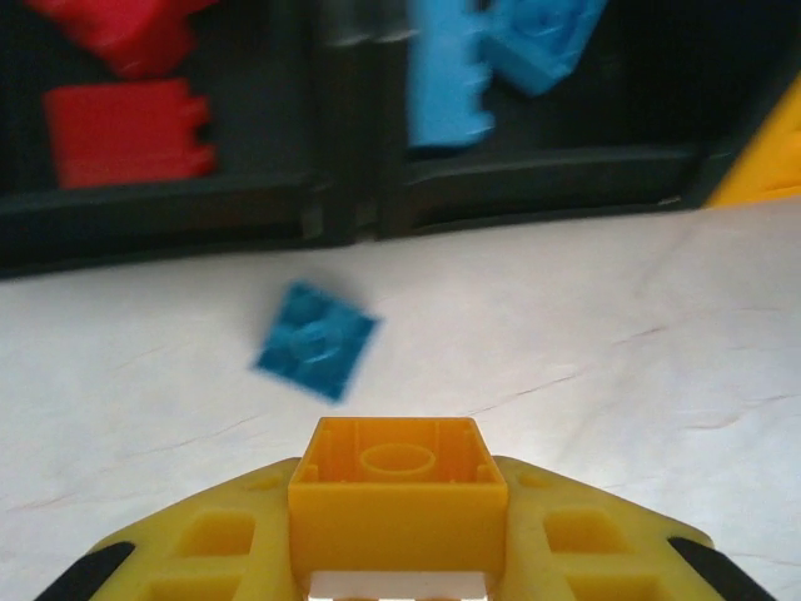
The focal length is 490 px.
To swap the blue studded lego at pixel (318, 337) and the long light-blue lego at pixel (448, 75), which way should someone at the camera slide the blue studded lego at pixel (318, 337), right or left?
=> right
Compared with the long light-blue lego at pixel (448, 75), which side edge of the frame is the blue studded lego at pixel (318, 337) closer to, right or left?
=> left
